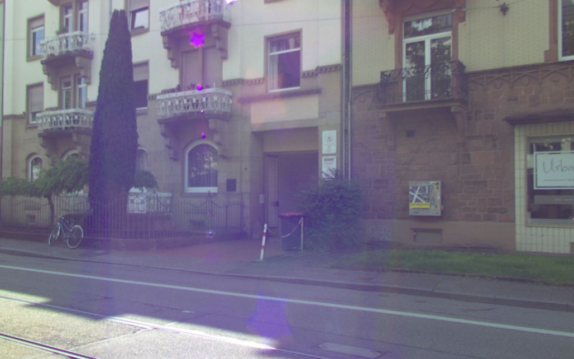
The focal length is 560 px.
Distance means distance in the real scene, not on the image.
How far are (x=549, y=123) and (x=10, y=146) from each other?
24.5 metres

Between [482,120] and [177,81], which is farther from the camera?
[177,81]

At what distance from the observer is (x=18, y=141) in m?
28.0

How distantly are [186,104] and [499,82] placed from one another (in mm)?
10338

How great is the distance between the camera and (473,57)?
17259mm

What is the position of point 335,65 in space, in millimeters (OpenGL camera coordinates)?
(1542, 3706, -19052)

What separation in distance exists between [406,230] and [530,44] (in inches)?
239

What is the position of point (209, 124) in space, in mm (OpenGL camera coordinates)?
(-2865, 1960, -20292)

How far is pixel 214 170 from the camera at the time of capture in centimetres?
2197

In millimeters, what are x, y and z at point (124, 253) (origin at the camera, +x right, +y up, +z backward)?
(-4692, -2078, -15577)

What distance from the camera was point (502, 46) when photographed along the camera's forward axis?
1691cm

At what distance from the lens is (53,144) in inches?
1011

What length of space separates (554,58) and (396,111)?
4.19 meters

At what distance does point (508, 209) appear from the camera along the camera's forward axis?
16.6 meters

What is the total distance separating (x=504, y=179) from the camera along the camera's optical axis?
16.7m

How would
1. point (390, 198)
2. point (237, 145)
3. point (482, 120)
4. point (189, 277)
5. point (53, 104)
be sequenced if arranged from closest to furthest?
point (189, 277) → point (482, 120) → point (390, 198) → point (237, 145) → point (53, 104)

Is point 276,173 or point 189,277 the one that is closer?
point 189,277

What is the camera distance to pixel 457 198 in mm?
17311

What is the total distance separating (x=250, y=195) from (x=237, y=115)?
2.93 meters

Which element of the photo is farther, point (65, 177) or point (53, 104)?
point (53, 104)

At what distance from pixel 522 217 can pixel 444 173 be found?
2347 millimetres

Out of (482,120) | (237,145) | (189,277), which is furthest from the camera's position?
(237,145)

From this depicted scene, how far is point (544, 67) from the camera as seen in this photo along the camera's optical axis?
1637 centimetres
